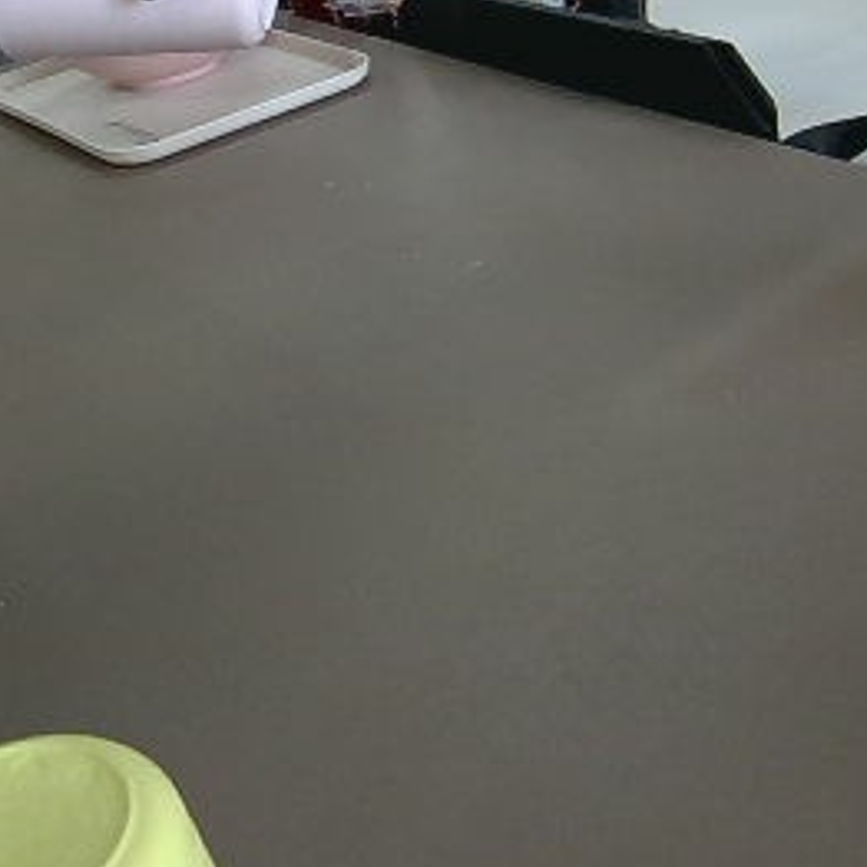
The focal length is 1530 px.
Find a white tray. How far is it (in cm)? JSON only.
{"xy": [276, 77], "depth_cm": 115.4}
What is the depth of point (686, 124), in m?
0.911
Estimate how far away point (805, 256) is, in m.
0.725
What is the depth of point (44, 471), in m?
0.678
